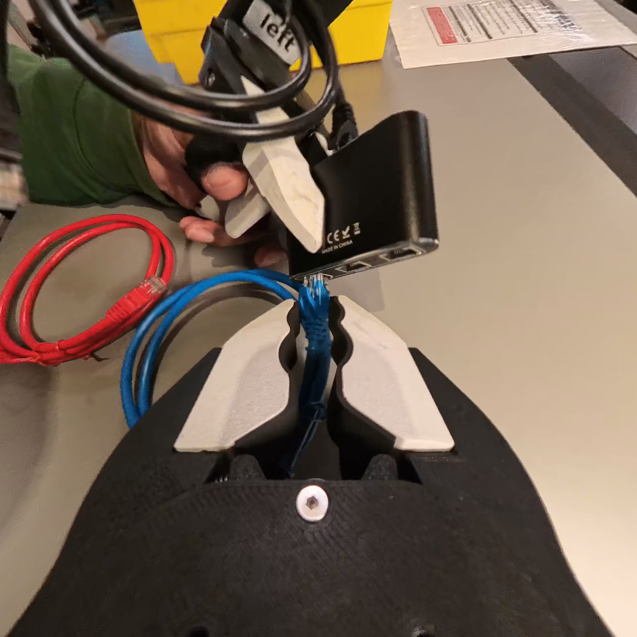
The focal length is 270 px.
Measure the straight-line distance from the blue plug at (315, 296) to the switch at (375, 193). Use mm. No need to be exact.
54 mm
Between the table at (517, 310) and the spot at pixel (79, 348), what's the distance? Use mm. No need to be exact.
304 mm
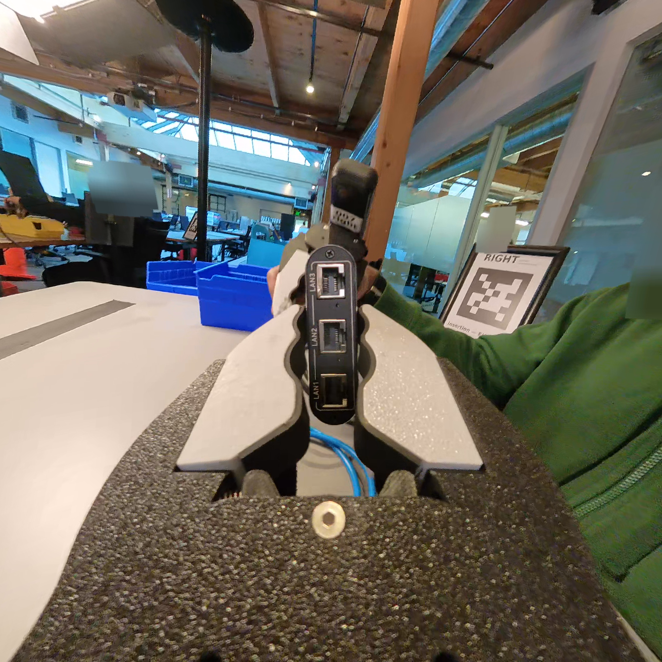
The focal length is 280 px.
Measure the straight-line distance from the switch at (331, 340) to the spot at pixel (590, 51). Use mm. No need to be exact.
3054 mm
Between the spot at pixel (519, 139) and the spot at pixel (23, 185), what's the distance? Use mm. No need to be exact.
4547 mm
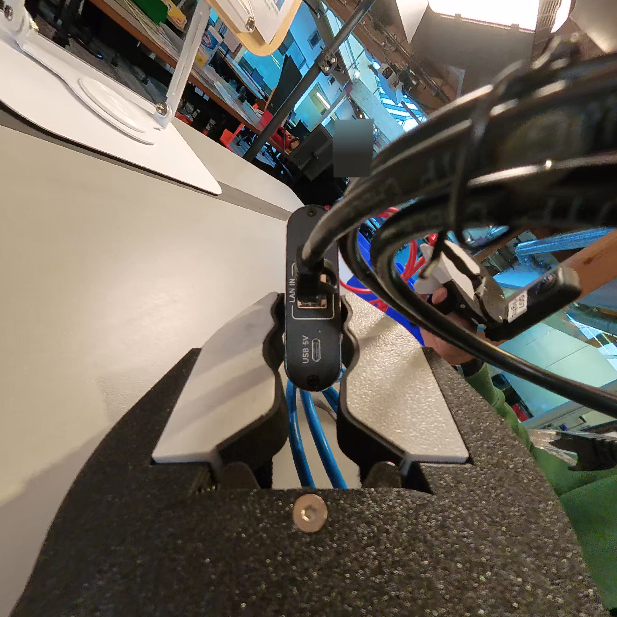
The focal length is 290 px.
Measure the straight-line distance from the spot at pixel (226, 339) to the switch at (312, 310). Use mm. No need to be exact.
33 mm
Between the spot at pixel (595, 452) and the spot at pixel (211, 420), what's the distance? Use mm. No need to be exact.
397 mm
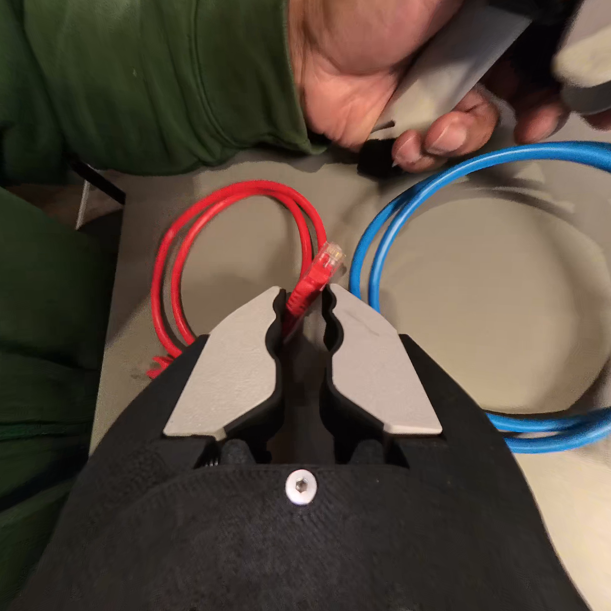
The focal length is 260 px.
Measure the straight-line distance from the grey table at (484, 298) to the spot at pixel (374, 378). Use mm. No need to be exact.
100 mm
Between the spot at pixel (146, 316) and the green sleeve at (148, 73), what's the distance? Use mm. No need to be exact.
163 mm
